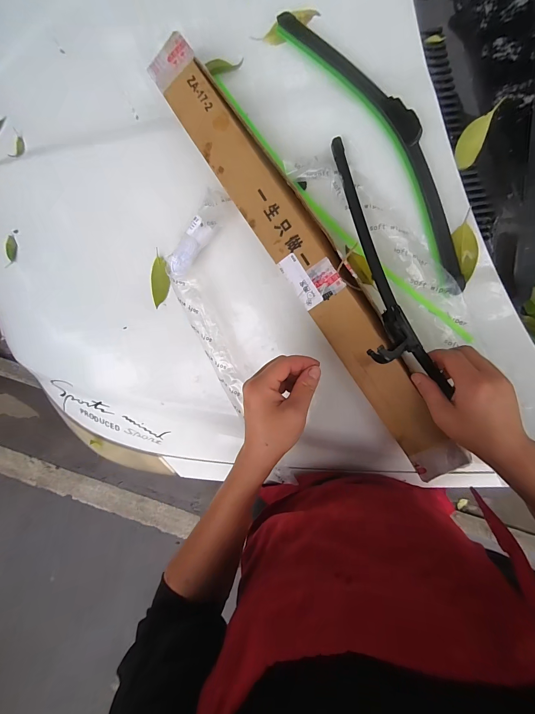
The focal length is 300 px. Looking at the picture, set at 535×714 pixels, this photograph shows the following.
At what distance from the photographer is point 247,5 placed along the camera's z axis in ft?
1.442

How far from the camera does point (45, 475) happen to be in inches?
67.22

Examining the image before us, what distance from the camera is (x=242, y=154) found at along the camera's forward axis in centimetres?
40.5

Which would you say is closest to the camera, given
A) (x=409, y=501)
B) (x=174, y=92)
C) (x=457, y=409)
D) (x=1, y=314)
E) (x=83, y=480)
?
(x=457, y=409)

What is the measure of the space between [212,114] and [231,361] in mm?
339

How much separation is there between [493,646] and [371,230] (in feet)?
1.310

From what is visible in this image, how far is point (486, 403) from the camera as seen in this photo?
314 mm

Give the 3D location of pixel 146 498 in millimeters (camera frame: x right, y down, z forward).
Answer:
(-647, 756, 1631)

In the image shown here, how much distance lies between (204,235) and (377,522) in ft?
1.393

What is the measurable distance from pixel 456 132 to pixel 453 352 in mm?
298

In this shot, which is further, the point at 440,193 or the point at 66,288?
the point at 66,288

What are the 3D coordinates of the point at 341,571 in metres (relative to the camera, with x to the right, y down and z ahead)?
(0.058, 0.167, 0.237)

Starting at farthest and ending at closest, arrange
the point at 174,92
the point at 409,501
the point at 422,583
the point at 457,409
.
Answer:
the point at 174,92, the point at 409,501, the point at 457,409, the point at 422,583

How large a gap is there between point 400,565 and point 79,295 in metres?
0.874

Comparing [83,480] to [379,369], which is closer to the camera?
[379,369]

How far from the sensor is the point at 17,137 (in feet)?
1.924

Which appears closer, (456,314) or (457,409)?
(457,409)

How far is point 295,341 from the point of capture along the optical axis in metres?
0.474

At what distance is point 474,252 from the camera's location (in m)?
0.398

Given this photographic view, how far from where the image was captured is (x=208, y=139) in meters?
0.414

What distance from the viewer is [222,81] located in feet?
1.486

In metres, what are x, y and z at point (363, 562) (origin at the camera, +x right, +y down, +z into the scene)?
(0.077, 0.164, 0.244)

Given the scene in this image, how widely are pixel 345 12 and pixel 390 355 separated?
474mm
